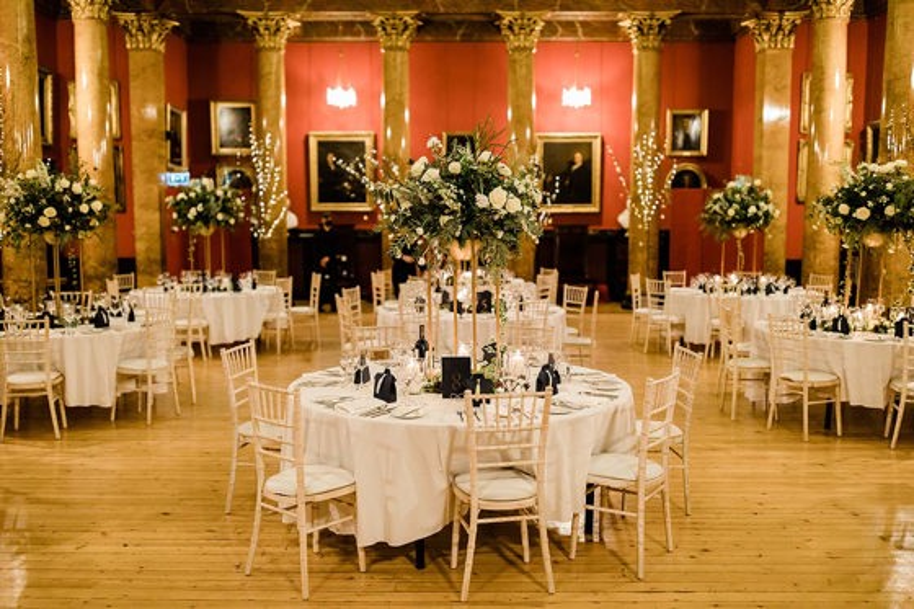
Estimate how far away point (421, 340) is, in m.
6.34
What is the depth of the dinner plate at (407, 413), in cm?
500.8
